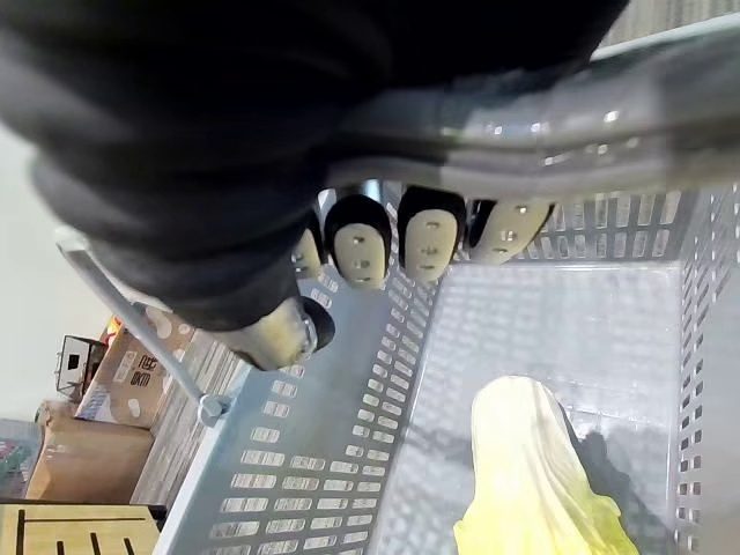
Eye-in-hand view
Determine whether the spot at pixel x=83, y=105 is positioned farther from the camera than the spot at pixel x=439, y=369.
no
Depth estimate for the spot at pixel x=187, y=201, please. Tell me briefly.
5.2 centimetres from the camera.
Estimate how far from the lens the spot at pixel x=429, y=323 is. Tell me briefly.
Somewhere near 34.6 centimetres.
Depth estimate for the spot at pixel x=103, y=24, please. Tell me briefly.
That's 3.6 centimetres.
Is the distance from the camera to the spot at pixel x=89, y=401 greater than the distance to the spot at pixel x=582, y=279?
yes
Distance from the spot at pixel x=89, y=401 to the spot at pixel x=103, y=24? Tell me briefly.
My estimate is 149.5 centimetres.
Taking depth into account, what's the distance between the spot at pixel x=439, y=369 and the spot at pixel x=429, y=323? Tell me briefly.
4.6 centimetres
